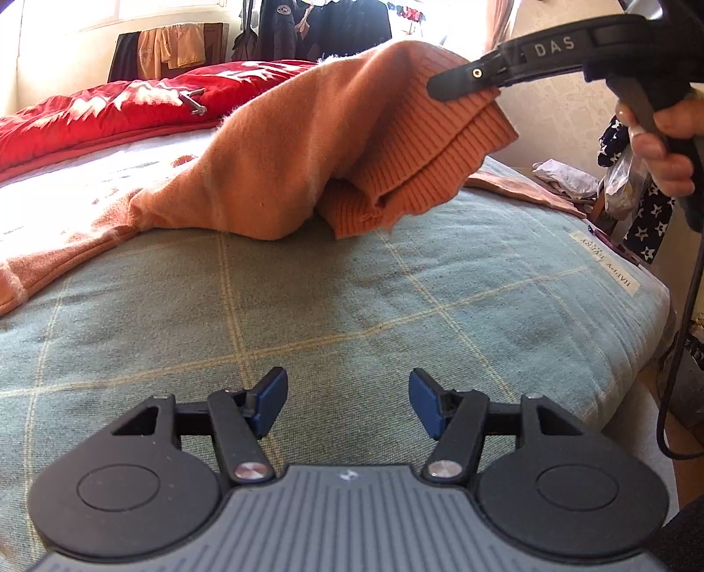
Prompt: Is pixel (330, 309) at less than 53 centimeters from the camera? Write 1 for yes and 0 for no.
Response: 1

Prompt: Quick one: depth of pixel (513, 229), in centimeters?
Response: Approximately 41.4 centimeters.

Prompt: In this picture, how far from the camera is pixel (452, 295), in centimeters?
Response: Approximately 27.7 centimeters.

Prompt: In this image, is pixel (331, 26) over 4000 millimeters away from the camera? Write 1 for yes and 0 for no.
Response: 0

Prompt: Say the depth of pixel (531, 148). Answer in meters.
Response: Approximately 1.508 meters.

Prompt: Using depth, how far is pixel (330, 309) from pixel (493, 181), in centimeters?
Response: Approximately 47.9 centimeters.

